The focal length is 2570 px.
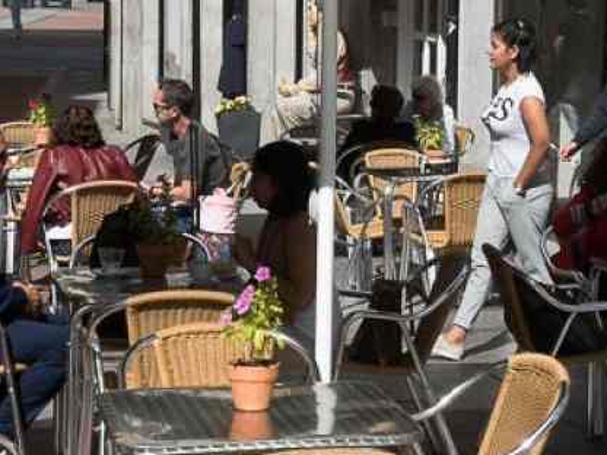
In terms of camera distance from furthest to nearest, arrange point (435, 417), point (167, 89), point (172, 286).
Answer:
point (167, 89), point (172, 286), point (435, 417)

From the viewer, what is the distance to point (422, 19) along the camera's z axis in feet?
71.2

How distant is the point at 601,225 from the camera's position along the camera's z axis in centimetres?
902

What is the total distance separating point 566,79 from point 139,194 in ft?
23.9

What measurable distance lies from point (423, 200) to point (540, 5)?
5.23m

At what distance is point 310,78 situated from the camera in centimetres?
2076

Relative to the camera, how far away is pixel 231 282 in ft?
27.4

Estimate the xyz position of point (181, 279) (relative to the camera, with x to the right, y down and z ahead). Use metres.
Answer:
(-0.38, 0.16, 8.10)

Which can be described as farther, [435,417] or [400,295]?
[400,295]

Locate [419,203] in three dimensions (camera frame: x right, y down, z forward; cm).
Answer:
(55, -11, 1214)

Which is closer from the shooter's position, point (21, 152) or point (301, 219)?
point (301, 219)

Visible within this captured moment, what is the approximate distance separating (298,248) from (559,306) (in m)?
0.84

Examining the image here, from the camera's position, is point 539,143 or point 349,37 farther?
point 349,37

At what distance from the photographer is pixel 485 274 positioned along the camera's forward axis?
1066cm

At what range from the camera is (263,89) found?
72.0 ft

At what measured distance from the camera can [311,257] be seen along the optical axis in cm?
810

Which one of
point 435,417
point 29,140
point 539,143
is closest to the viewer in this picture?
point 435,417

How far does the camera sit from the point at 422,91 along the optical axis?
14.7 meters

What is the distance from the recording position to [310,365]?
266 inches

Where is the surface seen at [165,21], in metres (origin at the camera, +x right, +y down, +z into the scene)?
(-1.43, -2.14, 26.83)

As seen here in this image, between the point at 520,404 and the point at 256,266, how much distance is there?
269 centimetres

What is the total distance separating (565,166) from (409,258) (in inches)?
169

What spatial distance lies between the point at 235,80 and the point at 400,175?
9540 mm
